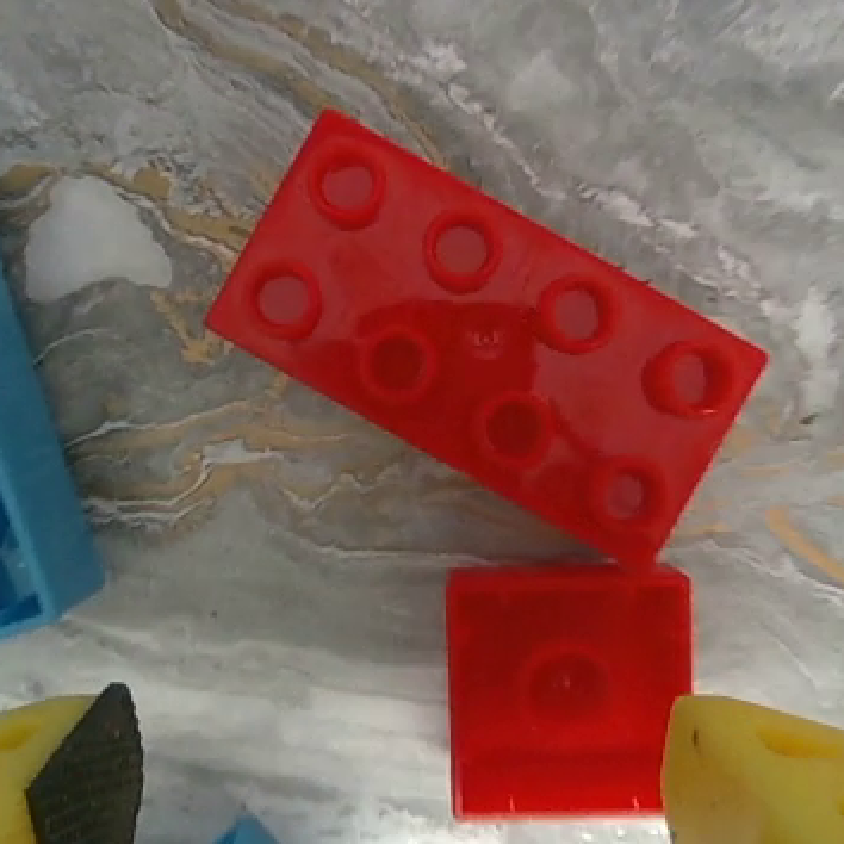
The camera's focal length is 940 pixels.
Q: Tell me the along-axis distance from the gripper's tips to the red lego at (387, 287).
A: about 4.1 centimeters
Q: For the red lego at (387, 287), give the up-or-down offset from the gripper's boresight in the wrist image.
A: up by 3.4 centimeters
